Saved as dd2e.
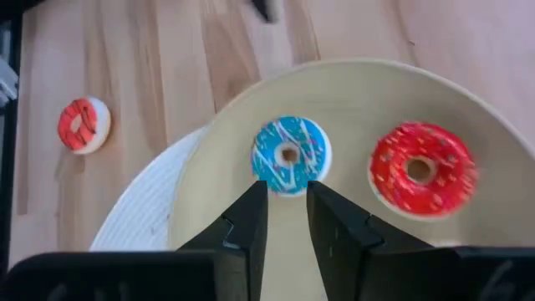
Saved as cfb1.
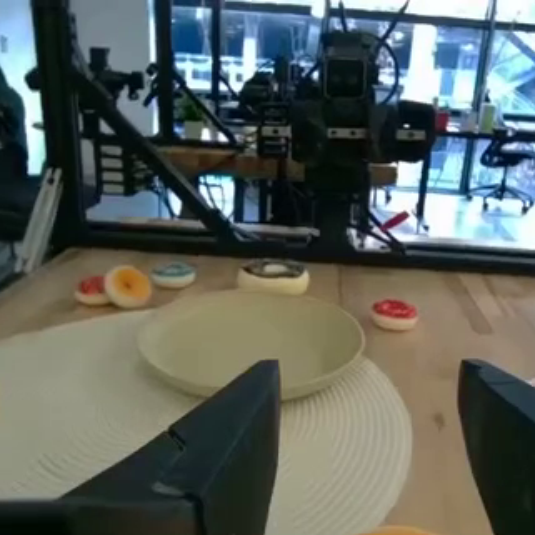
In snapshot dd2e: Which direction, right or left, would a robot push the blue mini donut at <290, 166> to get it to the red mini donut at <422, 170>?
Right.

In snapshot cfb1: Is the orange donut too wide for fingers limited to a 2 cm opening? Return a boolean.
True

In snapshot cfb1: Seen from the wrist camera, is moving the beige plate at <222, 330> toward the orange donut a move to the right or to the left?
Left.

